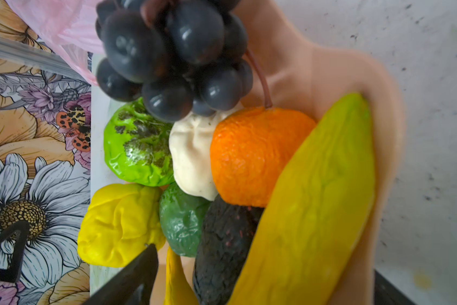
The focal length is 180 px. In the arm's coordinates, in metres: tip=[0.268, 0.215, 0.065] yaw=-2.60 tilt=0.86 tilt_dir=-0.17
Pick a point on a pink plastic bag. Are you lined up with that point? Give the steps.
Pink plastic bag: at (59, 15)
Spot straight below the gripper: (293, 227)
Offset right in the image ≈ -0.267 m
Offset up in the image ≈ 0.224 m
Image right, in the arm's axes = (cos(yaw), sin(yaw)) = (cos(-2.60), sin(-2.60)) = (-0.857, -0.516)
Image up, in the arm's axes = (-sin(yaw), cos(yaw)) = (0.516, -0.857)
Move = offset right * image right + offset up * image up = -0.267 * (-0.857, -0.516) + 0.224 * (0.516, -0.857) = (0.344, -0.054) m
Goal = tip + move = (0.268, 0.215) + (0.344, -0.054) = (0.612, 0.161) m
Distance to move = sqrt(0.344^2 + (-0.054)^2) = 0.348 m
Lined up (within 0.02 m)? 0.348 >= 0.02, so no
